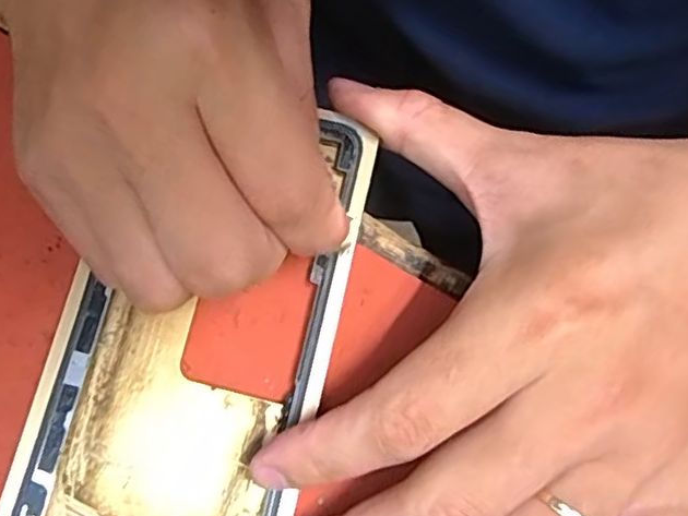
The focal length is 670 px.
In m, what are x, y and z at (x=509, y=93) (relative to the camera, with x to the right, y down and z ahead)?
(0.082, -0.084, 0.358)

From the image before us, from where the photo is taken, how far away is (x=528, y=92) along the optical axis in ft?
1.171

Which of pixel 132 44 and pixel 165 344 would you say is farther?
pixel 165 344

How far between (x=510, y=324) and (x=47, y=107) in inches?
5.12

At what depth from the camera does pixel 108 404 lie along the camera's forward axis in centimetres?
20.0

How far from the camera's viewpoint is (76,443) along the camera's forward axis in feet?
0.640

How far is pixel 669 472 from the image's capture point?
0.182 m

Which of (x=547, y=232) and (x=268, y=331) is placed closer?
(x=547, y=232)

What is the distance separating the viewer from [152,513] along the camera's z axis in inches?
7.55

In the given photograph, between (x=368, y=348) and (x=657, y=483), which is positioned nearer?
(x=657, y=483)

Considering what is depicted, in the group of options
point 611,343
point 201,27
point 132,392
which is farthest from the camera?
point 132,392

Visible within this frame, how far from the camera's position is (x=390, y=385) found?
17.4 centimetres

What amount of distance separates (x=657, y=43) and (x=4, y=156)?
11.37 inches

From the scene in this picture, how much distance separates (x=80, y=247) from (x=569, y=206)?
0.449ft

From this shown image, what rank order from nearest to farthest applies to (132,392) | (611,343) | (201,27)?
(201,27) → (611,343) → (132,392)

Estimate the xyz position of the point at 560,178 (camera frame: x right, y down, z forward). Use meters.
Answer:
(0.061, -0.023, 0.205)

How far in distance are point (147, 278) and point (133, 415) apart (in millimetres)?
55

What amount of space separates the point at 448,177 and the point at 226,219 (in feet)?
0.275

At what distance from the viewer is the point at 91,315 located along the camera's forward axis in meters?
0.203

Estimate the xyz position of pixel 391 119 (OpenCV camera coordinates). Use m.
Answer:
(0.014, -0.044, 0.220)

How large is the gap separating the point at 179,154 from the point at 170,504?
0.106 m

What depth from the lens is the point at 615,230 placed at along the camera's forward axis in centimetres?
18.9

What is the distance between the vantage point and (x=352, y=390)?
8.27 inches
